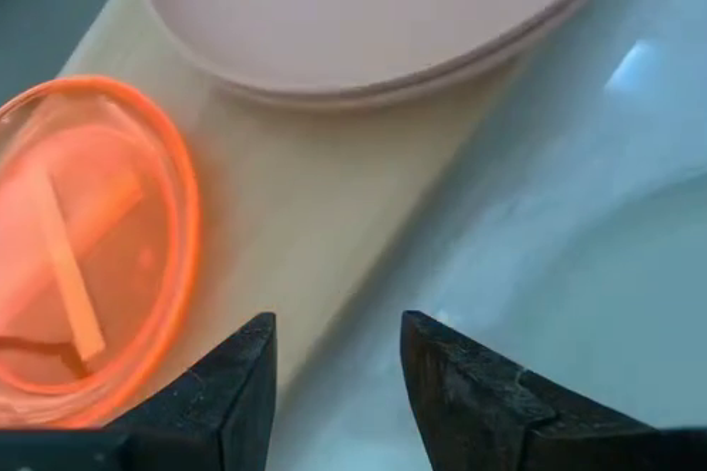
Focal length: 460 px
**What's the left-right separation from the fingertips to the grey-green plate @ column 650, row 268?**
Right 12cm.

**I'd like the distance from the camera to the grey-green plate @ column 650, row 268.**
16cm.

**Distance the end effector must still advance to draw even with the orange plate @ column 53, row 275?**
10cm.

